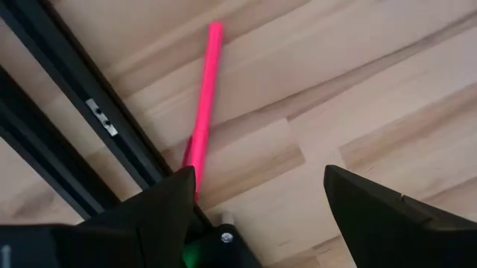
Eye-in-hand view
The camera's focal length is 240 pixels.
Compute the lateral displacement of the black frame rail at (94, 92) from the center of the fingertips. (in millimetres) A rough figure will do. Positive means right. -109
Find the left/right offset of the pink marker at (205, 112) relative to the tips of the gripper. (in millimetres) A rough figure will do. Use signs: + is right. -36
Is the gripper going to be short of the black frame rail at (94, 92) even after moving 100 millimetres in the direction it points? no
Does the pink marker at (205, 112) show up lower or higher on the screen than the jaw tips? higher
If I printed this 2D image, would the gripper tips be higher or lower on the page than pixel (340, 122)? lower
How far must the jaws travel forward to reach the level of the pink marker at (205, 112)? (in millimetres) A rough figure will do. 77
